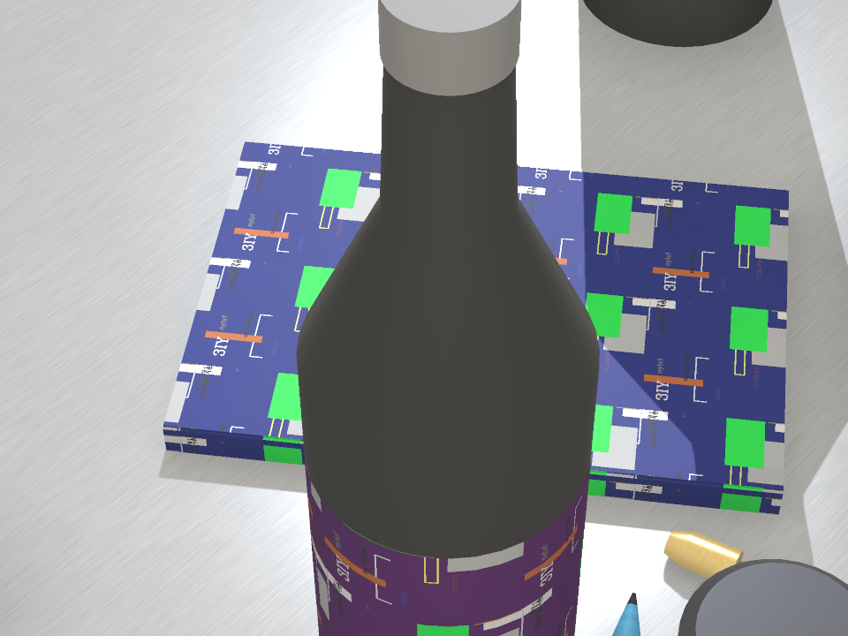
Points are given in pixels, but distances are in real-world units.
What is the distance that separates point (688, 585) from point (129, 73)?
341mm

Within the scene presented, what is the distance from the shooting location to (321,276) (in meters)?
0.747

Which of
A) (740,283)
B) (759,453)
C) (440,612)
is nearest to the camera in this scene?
(440,612)

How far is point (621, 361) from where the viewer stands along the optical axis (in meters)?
0.718

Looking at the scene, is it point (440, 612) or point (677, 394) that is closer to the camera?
point (440, 612)

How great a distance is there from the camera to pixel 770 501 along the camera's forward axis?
0.683m

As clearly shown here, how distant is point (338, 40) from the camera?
2.821ft

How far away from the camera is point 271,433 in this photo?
696 millimetres

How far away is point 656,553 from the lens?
0.677 meters

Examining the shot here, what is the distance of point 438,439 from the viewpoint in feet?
1.524

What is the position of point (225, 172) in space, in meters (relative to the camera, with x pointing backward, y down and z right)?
(-0.805, -0.059, -0.081)

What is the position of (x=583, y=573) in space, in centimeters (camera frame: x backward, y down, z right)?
(-67.2, 8.7, 5.4)

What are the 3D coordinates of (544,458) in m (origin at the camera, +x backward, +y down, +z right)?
(-0.477, 0.034, 0.029)

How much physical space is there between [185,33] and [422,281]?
1.456 ft

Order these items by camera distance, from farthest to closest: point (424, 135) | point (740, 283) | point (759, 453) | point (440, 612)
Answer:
1. point (740, 283)
2. point (759, 453)
3. point (440, 612)
4. point (424, 135)

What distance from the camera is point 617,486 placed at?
0.688 m

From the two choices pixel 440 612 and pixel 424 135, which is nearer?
pixel 424 135

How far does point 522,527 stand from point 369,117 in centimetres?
36.3

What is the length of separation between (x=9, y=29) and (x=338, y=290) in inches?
17.46

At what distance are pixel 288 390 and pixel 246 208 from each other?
0.096 metres

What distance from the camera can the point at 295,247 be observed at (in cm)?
75.7

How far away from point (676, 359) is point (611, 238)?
0.065 meters
